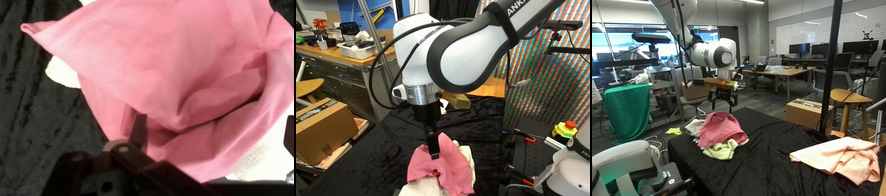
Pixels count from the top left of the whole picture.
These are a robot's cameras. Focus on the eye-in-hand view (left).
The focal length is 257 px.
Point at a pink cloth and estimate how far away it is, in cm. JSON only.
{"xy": [171, 41], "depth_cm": 19.9}
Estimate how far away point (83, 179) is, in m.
0.097
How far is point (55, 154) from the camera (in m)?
0.306
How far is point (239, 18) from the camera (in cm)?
22.7
